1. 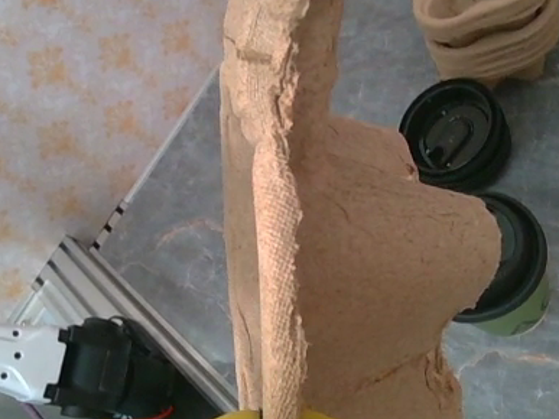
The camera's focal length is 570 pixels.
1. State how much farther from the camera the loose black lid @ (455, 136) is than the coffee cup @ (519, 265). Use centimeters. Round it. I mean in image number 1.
about 15cm
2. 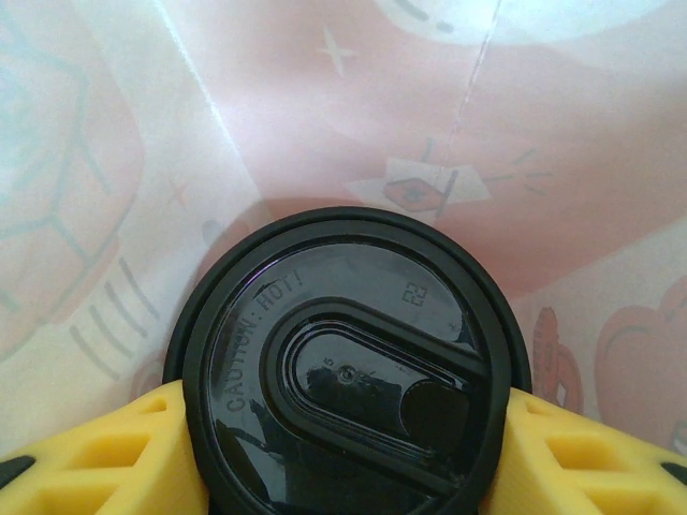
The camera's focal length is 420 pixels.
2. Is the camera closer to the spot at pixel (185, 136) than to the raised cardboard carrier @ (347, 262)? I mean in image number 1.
nope
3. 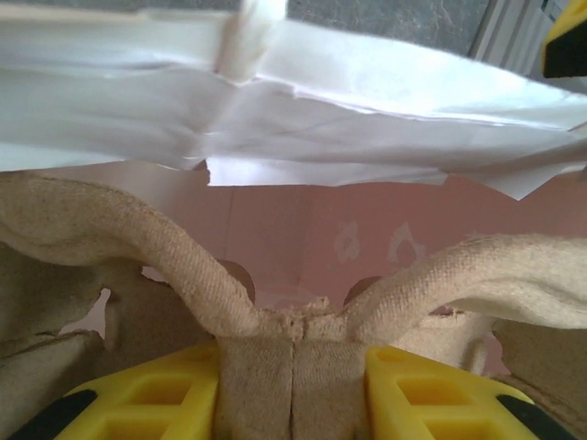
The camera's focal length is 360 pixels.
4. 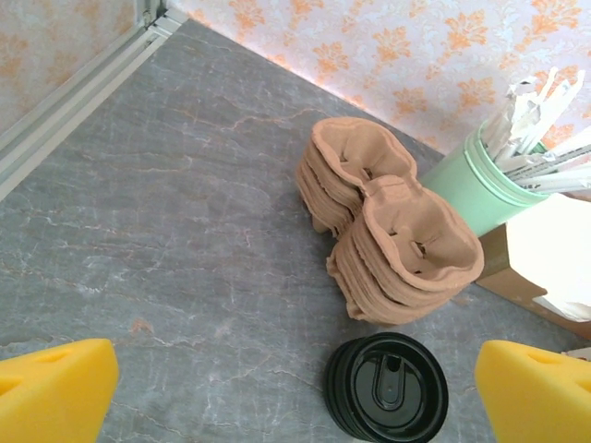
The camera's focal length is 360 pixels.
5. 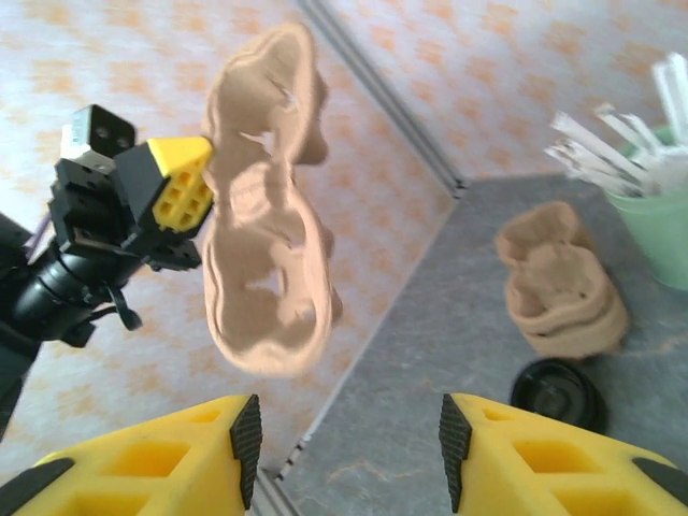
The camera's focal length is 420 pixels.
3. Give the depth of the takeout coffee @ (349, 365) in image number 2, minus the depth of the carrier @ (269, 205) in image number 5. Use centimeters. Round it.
-15cm
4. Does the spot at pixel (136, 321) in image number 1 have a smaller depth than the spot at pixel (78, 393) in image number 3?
nope
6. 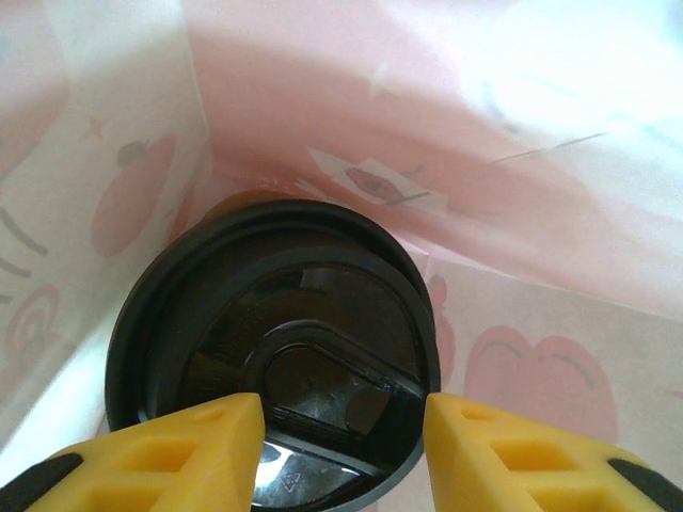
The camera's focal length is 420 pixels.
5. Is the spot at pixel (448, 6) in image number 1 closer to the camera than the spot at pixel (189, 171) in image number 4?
nope
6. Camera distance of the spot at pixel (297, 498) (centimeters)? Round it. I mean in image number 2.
about 8cm
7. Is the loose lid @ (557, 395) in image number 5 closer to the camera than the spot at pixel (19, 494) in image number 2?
nope
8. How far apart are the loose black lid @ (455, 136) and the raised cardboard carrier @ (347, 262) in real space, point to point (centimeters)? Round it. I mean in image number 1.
about 42cm
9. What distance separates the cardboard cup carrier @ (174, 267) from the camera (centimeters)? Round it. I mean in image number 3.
about 6cm
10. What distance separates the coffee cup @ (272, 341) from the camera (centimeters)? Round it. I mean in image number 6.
about 10cm
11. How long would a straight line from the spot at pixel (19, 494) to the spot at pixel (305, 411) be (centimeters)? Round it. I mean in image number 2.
about 5cm
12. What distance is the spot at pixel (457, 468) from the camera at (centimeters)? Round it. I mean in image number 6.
about 7cm
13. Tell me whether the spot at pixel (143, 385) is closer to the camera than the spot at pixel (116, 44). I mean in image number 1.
yep
